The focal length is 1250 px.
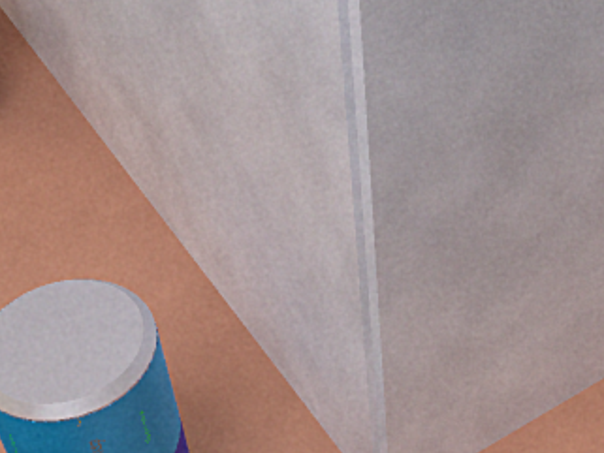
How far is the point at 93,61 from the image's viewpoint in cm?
66.2

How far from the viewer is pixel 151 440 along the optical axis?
0.473 meters

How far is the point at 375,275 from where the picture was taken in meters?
0.437

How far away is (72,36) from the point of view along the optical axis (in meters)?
0.681

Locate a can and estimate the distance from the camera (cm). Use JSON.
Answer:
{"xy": [91, 427], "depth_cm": 44.7}

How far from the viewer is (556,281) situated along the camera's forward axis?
50.1 cm

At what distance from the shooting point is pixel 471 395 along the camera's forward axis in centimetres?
52.0

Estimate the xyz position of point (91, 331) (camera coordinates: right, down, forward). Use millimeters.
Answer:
(-76, 38, 462)

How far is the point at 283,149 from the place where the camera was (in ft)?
1.496

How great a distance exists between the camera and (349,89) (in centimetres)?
38.3

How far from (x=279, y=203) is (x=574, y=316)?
13.9 centimetres

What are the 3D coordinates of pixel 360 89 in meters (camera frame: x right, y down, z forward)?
(0.018, -0.042, 0.380)
